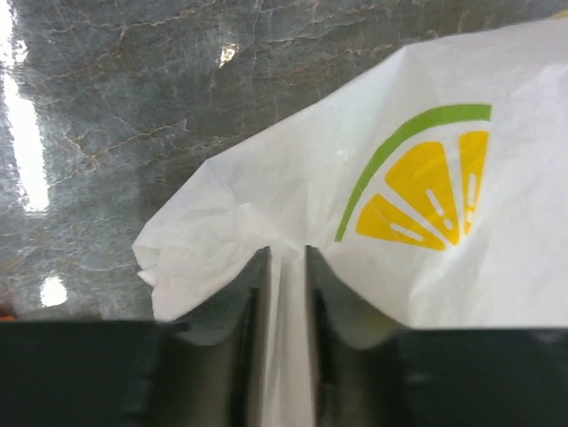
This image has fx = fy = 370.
Work out whether pixel <312, 130> or pixel <475, 244> is the more distant one.
Answer:
pixel <312, 130>
pixel <29, 234> further than 9.8 centimeters from cam
Answer yes or no.
Answer:
yes
Estimate the distance between the camera and pixel <53, 294>.
Answer:
19.1 centimeters
Out of pixel <526, 6> and pixel <406, 4>, which one is the farther away?
Answer:
pixel <526, 6>
